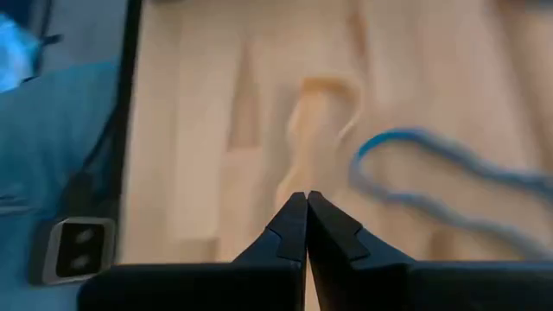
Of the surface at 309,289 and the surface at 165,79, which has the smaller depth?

surface at 309,289

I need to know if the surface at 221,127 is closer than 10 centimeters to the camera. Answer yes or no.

No

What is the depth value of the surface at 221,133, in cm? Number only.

23.8

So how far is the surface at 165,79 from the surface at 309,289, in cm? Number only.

22.5

